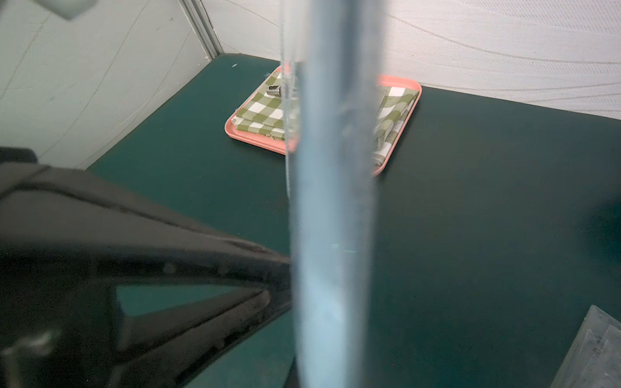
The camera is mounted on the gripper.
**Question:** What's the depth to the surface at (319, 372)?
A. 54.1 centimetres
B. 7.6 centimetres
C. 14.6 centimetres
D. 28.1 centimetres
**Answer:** B

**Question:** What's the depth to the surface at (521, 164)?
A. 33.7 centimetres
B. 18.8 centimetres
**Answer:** A

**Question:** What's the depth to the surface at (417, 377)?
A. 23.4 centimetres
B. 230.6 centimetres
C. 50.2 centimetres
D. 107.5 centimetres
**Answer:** A

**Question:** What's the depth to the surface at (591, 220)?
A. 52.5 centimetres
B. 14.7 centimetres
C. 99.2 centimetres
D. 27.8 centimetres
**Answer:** D

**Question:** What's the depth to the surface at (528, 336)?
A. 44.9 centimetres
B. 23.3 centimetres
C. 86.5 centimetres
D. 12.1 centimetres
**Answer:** B

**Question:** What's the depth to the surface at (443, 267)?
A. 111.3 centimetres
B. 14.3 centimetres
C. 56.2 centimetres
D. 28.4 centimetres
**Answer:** D

